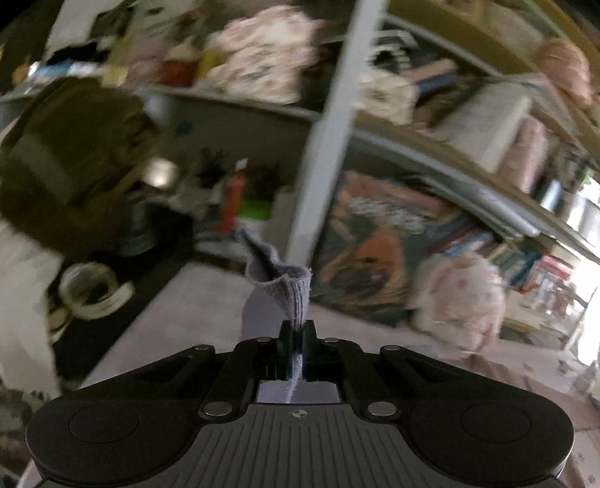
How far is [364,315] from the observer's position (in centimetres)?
45.6

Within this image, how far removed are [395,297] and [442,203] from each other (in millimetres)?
244

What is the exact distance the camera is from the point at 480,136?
38.7 centimetres

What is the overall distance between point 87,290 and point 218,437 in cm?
33.2

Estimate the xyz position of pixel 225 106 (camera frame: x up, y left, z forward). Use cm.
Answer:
(39.8, 19.8, 63.9)

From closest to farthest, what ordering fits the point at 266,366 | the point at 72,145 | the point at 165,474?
the point at 165,474 → the point at 266,366 → the point at 72,145

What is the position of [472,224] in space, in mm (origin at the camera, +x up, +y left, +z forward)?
(75, -377, 530)

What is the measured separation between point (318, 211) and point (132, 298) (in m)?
0.306

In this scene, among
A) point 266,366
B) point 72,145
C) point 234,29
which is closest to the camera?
point 266,366

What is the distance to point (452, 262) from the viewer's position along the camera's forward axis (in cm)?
45.7

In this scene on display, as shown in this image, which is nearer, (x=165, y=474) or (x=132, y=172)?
(x=165, y=474)

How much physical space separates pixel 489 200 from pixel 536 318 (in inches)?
17.31

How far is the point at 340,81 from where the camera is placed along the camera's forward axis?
0.364 meters

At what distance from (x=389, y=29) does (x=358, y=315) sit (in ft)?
1.678

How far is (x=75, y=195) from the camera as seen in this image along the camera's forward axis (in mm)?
264

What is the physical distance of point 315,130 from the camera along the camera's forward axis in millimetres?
456

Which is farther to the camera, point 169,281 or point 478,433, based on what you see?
point 169,281

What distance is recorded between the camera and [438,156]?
44.8cm

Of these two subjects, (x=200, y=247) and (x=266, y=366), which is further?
(x=200, y=247)

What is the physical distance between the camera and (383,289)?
1.467 ft

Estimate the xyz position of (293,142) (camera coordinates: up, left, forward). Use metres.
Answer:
(0.282, 0.017, 0.641)

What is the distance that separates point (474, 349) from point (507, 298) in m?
0.218

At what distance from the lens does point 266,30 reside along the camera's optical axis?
32.8 cm
